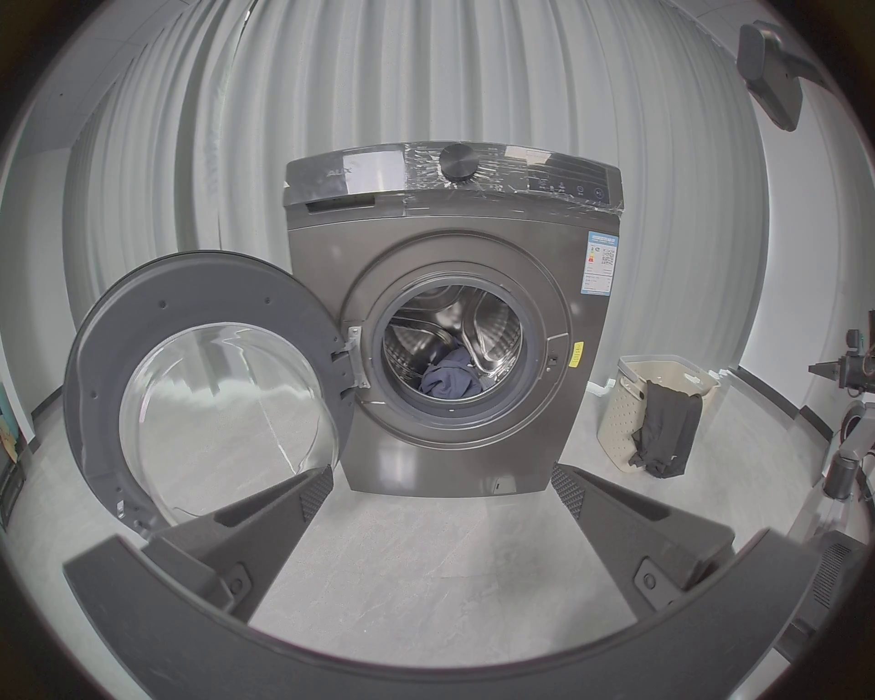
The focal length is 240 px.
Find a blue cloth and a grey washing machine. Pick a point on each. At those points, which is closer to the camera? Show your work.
Blue cloth: pixel (451, 378), depth ≈ 58.4 cm
Grey washing machine: pixel (433, 249), depth ≈ 36.5 cm
Compare the depths: 36.5 < 58.4
Closer: grey washing machine
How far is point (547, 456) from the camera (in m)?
0.546
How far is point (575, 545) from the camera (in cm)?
45.9
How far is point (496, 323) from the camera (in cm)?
71.5
